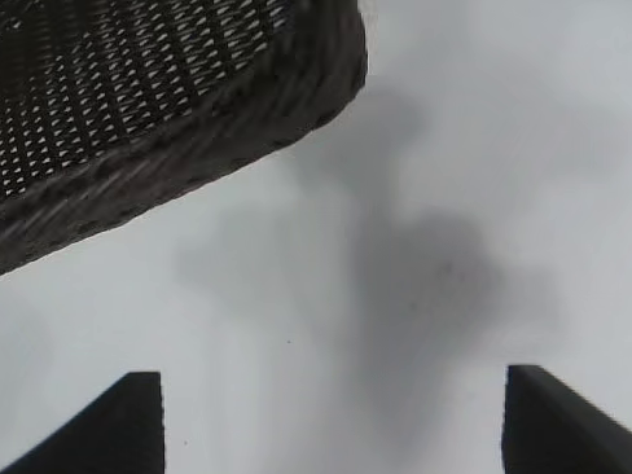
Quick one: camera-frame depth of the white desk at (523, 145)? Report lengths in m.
0.30 m
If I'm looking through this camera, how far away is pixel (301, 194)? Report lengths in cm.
35 cm
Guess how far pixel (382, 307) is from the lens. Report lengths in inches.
13 in
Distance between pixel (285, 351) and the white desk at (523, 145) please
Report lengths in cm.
15 cm
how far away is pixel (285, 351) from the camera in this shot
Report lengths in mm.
337 mm
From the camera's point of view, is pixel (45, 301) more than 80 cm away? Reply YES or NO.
NO
